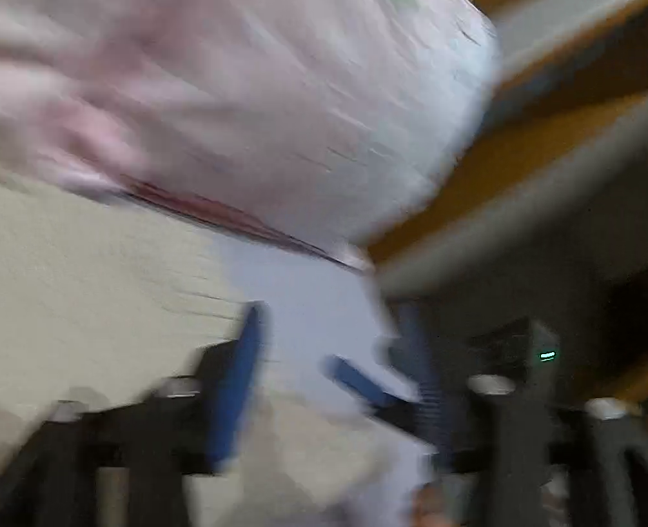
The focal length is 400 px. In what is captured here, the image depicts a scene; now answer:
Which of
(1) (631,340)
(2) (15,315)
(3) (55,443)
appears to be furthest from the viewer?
(1) (631,340)

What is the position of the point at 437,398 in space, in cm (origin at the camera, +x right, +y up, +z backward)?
(2.7, -3.2, -9.0)

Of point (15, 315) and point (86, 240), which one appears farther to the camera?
point (86, 240)

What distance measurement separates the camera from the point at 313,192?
1.343 feet

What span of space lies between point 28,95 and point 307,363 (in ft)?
1.102

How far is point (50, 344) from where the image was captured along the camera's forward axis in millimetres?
186

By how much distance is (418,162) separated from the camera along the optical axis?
0.447 m

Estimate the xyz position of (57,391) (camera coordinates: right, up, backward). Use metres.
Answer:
(-0.144, -0.073, -0.176)

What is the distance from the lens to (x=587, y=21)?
1.964 ft

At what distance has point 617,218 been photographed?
277.8cm

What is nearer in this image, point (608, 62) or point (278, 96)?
point (278, 96)

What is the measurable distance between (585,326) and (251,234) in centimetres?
355.0

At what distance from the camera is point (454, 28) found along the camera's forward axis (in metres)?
0.329

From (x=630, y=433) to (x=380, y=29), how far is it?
308 millimetres

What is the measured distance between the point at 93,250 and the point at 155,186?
86 millimetres

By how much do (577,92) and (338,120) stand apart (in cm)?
191.0

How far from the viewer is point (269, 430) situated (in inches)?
11.81

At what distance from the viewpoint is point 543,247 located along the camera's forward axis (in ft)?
10.570

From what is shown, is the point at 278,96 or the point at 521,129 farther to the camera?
the point at 521,129

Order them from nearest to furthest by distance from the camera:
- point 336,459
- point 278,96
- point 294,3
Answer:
point 294,3 < point 278,96 < point 336,459

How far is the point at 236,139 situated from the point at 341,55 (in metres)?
0.103

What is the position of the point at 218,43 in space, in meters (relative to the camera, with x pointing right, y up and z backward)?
(-0.070, 0.143, -0.230)

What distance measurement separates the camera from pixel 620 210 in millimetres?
2725
